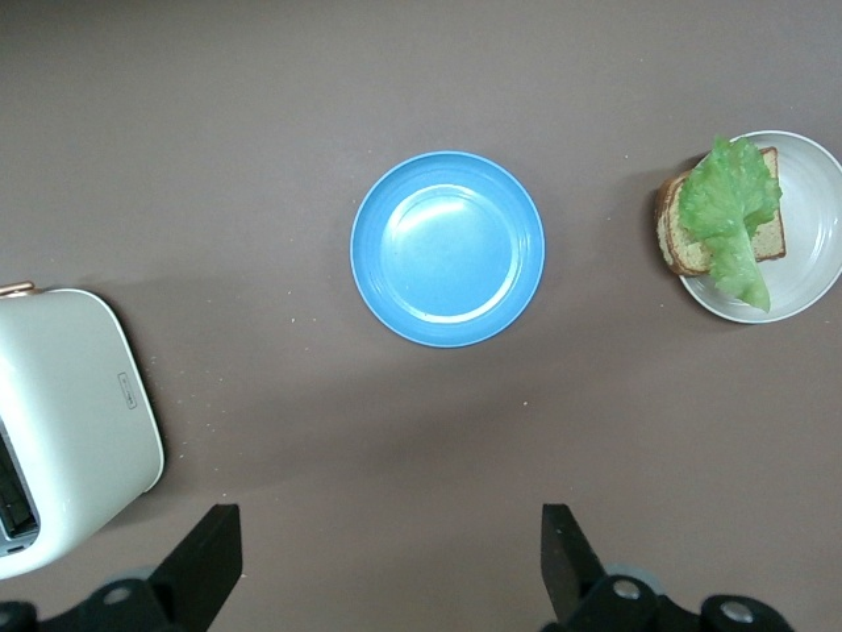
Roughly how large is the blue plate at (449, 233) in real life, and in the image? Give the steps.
True span ~ 19.8 cm
Opposite edges: (447, 152), (447, 346)
Apparent span = 346 - 152 = 194 px
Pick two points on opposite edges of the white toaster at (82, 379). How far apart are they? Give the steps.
True span ~ 23.6 cm
Opposite edges: (82, 291), (82, 540)
Apparent span = 540 - 291 = 249 px
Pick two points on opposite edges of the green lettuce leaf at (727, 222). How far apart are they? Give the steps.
True span ~ 14.6 cm
Opposite edges: (721, 289), (735, 141)
Apparent span = sqrt((735 - 721)**2 + (289 - 141)**2) = 149 px
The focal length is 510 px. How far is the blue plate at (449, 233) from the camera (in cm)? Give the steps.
Distance = focal length * true span / apparent span = 510 * 19.8 / 194 = 52.1 cm
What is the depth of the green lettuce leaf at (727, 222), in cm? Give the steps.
Distance = focal length * true span / apparent span = 510 * 14.6 / 149 = 50.0 cm
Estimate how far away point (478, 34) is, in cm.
51.6
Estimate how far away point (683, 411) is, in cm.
57.2
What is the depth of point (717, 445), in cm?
57.8
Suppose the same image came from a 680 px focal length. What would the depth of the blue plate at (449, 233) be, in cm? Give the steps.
Distance = focal length * true span / apparent span = 680 * 19.8 / 194 = 69.4 cm
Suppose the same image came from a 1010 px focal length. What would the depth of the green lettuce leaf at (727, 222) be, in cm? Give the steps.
Distance = focal length * true span / apparent span = 1010 * 14.6 / 149 = 99.0 cm
